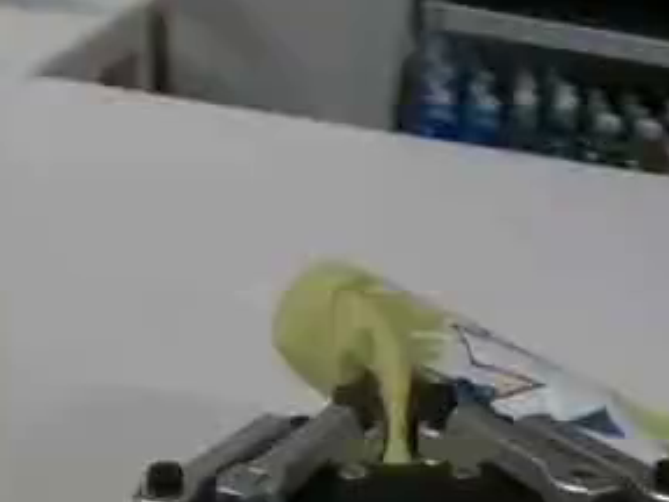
Find the distance between the point at (228, 168) and the camera. (in cm) Roughly is fine. Tell me briefly.
Answer: The depth of the point at (228, 168) is 51cm.
I need to know which is nearer the camera, the point at (145, 326) or the point at (238, 49). Answer in a sentence.
Answer: Comparing the point at (145, 326) and the point at (238, 49), the smaller distance from the camera belongs to the point at (145, 326).
which is nearer, the point at (15, 266) or the point at (177, 163)
Answer in a sentence.
Answer: Out of the point at (15, 266) and the point at (177, 163), closest to the camera is the point at (15, 266).
distance from the point at (396, 70) to the point at (145, 326)? (in cm) Roughly is fine. Answer in a sentence.
Answer: Taking depth into account, the point at (396, 70) and the point at (145, 326) are 159cm apart.
Any idea how far the point at (177, 163) is from the point at (228, 168)? (in cm) Roughly is fine. Answer in a sentence.
Answer: The distance from the point at (177, 163) to the point at (228, 168) is 3cm.
